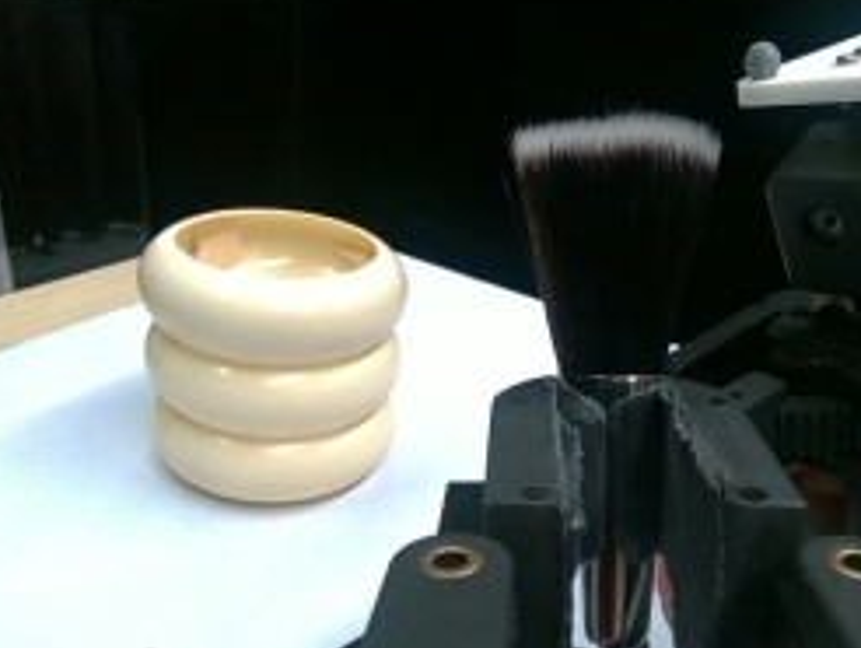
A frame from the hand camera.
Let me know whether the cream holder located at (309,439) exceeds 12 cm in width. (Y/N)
N.
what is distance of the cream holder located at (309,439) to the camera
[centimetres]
30.1
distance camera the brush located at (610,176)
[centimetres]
8.2
